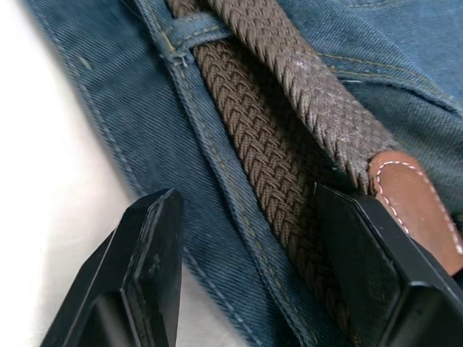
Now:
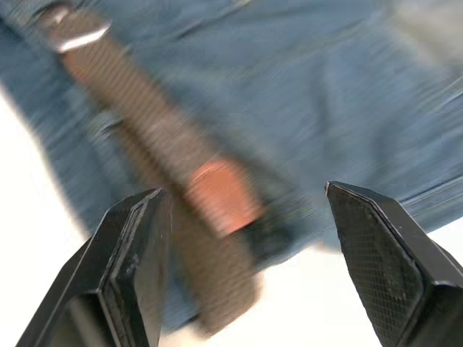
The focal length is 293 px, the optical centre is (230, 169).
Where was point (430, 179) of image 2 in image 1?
out of view
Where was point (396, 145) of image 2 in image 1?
out of view
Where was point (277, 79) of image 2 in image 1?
[425, 8]
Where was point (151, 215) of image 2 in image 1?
on the gripper
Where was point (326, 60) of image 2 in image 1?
out of view
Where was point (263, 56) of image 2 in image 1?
out of view
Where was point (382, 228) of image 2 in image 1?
on the gripper
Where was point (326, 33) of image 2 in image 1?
out of view
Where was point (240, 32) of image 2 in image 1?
out of view
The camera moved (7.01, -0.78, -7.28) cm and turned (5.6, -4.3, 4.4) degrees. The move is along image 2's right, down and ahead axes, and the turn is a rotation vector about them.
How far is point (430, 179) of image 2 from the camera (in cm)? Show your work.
Same point in image 1: out of view, so can't triangulate
Depth ~ 18.0 cm
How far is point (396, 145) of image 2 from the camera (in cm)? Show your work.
Same point in image 1: out of view, so can't triangulate
Depth ~ 19.3 cm
